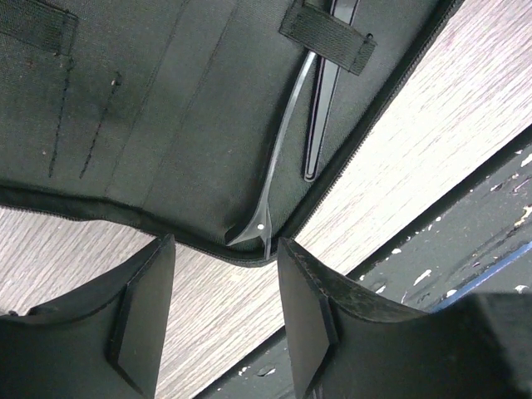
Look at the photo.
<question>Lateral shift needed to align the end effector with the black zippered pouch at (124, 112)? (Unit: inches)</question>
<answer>Just about 1.8 in left.</answer>
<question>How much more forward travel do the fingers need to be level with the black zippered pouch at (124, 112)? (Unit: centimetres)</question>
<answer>The black zippered pouch at (124, 112): 5.5 cm.</answer>
